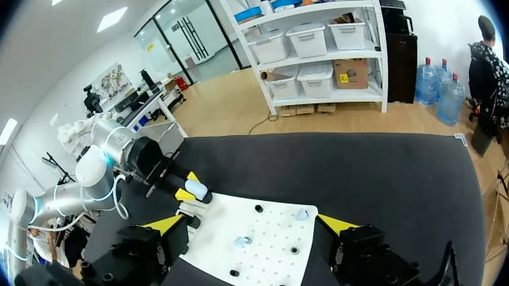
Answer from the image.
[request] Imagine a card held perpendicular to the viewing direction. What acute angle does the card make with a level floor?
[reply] 52 degrees
